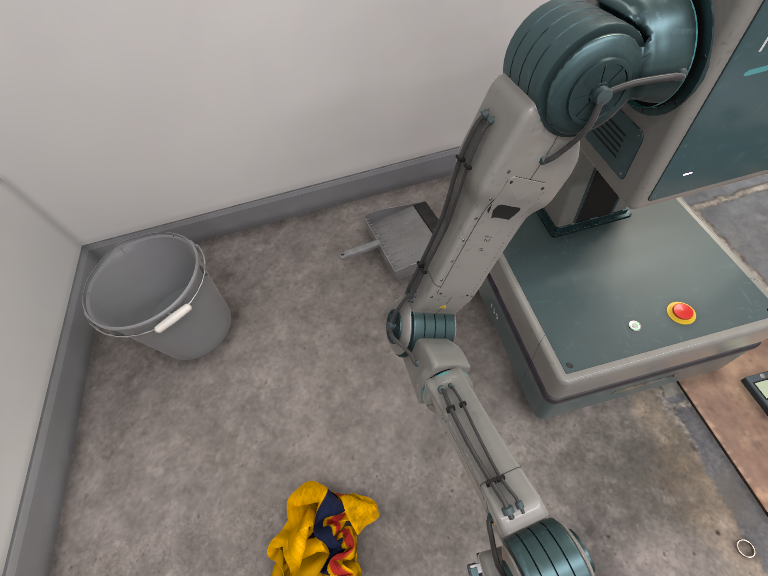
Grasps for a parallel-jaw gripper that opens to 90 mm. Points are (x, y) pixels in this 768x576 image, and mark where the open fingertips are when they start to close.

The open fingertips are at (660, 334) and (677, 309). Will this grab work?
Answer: No

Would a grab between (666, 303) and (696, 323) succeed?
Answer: Yes

